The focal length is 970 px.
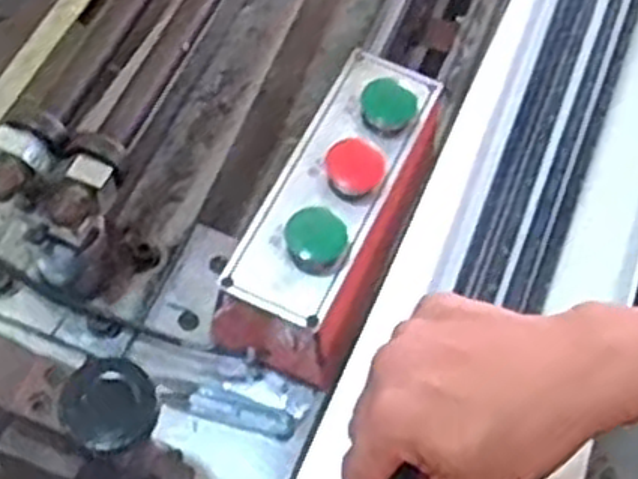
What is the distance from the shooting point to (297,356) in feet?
2.13

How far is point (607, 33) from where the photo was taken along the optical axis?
0.87 m

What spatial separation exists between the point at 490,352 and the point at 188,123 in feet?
1.42

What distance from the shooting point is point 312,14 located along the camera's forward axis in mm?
976

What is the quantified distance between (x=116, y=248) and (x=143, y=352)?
7.7 centimetres

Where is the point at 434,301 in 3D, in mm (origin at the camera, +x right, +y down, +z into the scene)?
(53, 28, 448)

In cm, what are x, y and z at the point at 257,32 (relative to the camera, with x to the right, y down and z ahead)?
(-5.2, -17.7, 82.6)

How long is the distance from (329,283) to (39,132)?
0.658 feet

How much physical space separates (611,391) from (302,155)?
1.084ft

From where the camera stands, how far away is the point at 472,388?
396 mm

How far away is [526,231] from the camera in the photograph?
0.74m

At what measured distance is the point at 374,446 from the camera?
409 mm

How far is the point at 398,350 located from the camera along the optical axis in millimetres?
427

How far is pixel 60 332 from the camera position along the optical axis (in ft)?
2.20

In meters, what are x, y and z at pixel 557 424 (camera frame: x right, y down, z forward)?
(0.097, 0.075, 0.397)

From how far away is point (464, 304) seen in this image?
0.44 m

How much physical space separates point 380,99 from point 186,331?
0.21m
